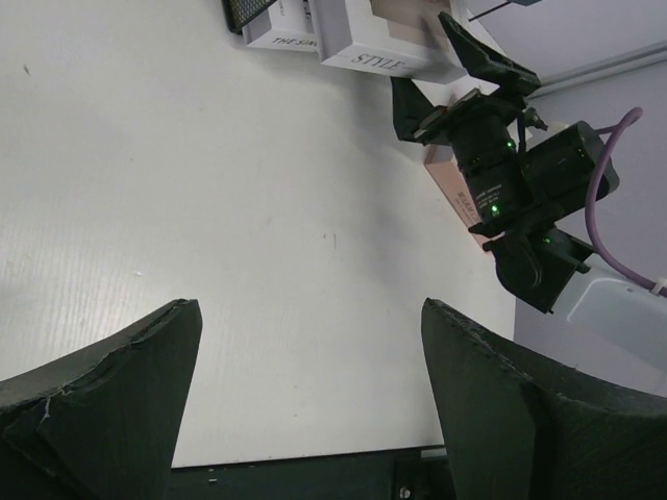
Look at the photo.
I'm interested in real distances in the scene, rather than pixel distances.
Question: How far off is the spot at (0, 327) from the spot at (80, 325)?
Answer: 1.9 in

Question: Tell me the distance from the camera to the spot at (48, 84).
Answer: 12.1 in

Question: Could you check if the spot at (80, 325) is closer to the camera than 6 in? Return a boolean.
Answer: False

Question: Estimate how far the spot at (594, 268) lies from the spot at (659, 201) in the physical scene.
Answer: 19.7 in

